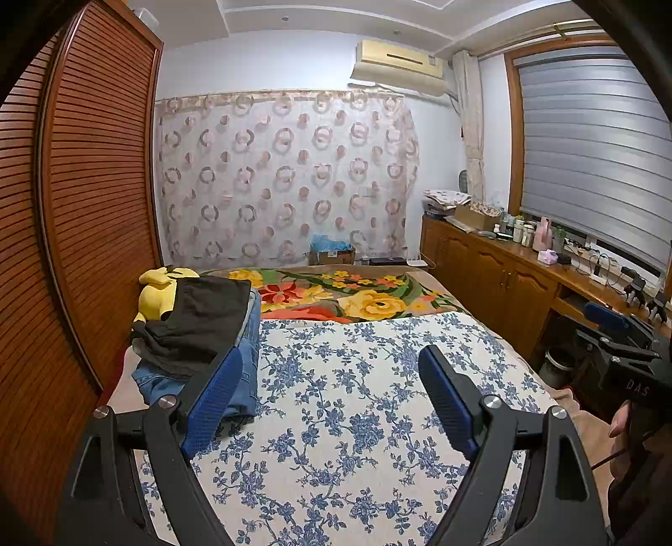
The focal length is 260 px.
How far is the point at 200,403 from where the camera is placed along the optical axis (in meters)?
0.070

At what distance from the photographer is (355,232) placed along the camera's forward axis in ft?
7.164

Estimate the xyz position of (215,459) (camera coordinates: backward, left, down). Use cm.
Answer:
(-24.9, 14.3, 22.1)

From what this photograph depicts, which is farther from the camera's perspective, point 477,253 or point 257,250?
point 257,250

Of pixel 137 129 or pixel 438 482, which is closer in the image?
pixel 438 482

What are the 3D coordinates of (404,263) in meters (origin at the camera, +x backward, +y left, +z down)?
(-2.231, -0.661, -0.182)

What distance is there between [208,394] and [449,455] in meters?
0.326

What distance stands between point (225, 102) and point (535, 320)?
8.607 feet

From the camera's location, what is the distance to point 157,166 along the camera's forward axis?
1.663 metres

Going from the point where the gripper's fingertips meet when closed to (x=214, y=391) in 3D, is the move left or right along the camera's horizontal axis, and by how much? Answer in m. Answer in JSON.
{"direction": "left", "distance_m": 0.041}

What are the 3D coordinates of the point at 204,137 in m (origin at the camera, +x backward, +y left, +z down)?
(-1.665, 0.992, -1.165)

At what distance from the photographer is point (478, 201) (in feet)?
6.121

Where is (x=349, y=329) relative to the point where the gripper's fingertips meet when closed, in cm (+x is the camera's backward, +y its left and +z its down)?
(-39.9, -4.1, 5.8)

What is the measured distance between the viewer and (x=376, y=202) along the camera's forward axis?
2112 mm

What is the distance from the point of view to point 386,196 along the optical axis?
82.67 inches

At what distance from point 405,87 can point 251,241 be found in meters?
1.890

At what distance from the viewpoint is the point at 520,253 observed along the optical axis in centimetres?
126.0

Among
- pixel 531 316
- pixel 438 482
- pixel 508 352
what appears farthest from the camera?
pixel 531 316

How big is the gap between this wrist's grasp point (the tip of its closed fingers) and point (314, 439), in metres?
0.236

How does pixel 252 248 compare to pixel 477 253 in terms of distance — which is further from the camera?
pixel 252 248

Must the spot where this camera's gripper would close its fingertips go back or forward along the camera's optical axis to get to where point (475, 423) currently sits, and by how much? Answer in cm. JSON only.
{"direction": "back", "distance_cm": 6.9}

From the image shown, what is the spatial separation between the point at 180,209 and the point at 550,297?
2.643 meters

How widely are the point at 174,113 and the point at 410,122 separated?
201.4 centimetres

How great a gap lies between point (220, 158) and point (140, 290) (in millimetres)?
1333

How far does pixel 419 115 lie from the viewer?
1864 mm

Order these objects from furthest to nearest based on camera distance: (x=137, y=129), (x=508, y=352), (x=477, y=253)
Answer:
(x=477, y=253), (x=137, y=129), (x=508, y=352)

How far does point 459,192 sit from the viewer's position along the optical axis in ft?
6.587
